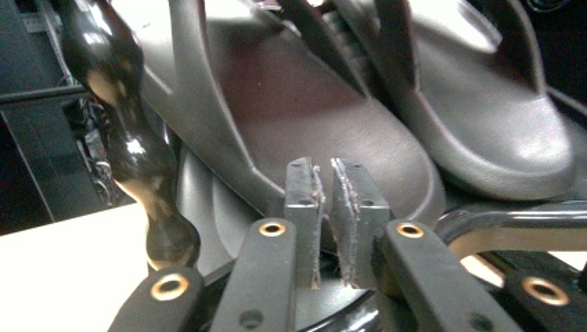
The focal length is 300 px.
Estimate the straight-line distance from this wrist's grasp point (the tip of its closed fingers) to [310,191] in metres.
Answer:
0.027

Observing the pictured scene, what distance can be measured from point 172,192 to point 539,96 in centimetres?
22.1

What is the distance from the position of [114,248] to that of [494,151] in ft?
1.243

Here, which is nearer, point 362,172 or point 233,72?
point 362,172

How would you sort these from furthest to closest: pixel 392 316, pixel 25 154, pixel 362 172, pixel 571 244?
pixel 25 154
pixel 571 244
pixel 362 172
pixel 392 316

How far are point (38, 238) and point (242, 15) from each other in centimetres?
39.0

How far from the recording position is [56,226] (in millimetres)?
404

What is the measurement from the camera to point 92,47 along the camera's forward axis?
0.066m

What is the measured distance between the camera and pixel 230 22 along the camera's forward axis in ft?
0.689

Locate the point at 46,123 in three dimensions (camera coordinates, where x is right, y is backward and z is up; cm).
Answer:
(-88.5, -106.5, 15.2)

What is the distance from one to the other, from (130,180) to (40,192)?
129.8 centimetres

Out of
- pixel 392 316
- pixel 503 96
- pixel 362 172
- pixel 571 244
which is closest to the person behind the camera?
pixel 392 316

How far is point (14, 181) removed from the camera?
39.77 inches

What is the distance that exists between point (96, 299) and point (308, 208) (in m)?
0.296

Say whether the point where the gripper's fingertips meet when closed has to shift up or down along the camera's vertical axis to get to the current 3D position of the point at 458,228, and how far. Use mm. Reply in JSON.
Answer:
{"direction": "down", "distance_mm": 22}

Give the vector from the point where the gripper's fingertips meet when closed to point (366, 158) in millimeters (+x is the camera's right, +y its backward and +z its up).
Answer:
(27, -40, 11)

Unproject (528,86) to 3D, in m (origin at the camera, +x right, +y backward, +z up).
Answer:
(0.152, -0.194, 0.052)

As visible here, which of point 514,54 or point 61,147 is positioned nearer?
point 514,54

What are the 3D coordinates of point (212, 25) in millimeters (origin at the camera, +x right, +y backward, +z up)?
(-56, -208, 98)

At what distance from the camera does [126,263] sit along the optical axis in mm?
317

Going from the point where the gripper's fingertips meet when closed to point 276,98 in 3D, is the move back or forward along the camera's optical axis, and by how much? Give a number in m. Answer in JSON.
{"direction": "forward", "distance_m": 0.057}

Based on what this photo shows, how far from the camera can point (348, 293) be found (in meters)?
0.095

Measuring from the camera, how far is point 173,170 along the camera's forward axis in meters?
0.084

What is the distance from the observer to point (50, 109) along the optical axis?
1076 millimetres

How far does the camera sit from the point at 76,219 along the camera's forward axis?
41.5 cm

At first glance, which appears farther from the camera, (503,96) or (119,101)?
(503,96)
